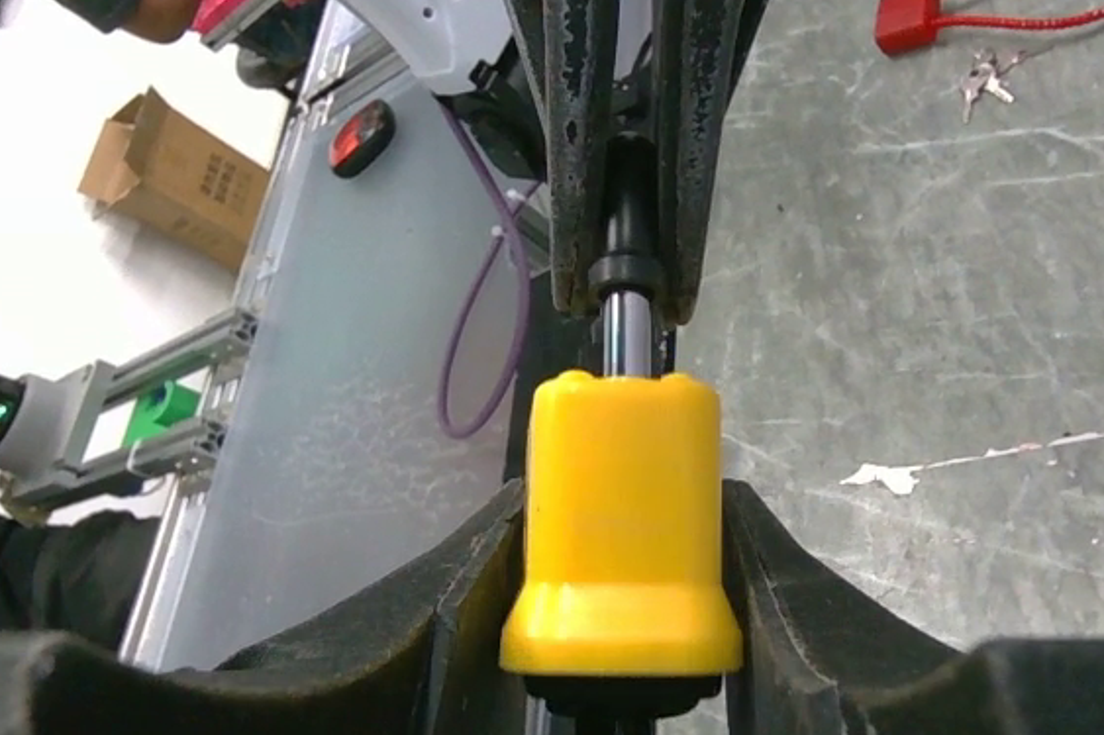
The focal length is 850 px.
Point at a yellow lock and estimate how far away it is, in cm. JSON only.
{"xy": [624, 610], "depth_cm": 9.4}
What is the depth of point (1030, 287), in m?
0.39
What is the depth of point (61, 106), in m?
2.58
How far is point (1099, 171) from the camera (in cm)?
39.2
